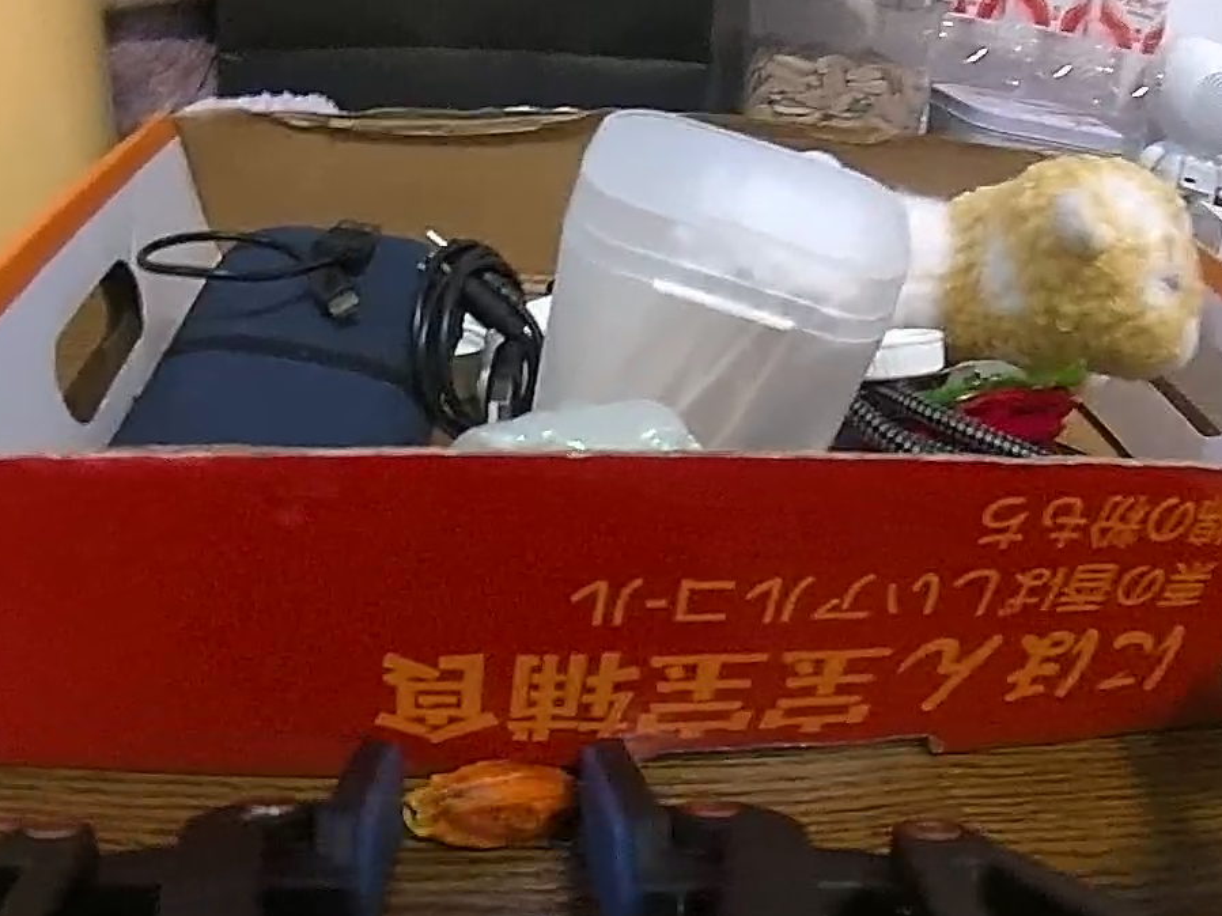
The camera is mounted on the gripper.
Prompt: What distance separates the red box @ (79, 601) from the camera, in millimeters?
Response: 146 mm

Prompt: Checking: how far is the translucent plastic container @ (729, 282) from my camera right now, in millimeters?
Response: 172 mm

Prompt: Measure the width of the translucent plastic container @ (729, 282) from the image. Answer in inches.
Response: 2.5 in

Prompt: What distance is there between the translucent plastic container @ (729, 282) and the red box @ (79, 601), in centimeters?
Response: 12.2 cm

